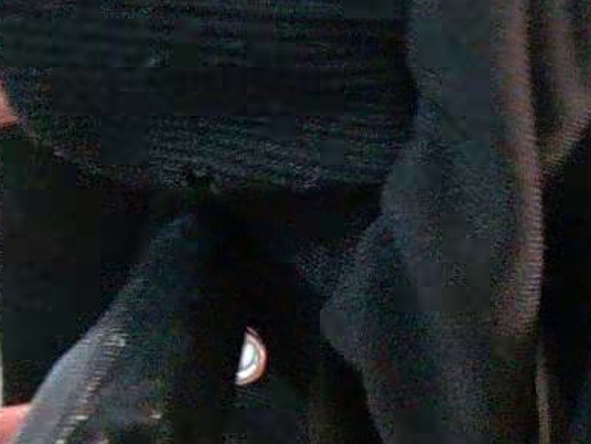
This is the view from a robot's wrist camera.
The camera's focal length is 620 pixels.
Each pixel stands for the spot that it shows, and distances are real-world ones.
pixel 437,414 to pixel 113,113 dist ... 2.0 inches.
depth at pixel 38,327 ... 3.8 inches.
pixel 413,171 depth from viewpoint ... 2.5 inches.
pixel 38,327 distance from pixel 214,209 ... 1.4 inches.
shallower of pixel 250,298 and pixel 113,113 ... Pixel 113,113.
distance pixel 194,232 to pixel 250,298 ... 0.6 inches.
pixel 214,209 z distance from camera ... 3.2 inches.
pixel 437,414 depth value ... 2.9 inches.
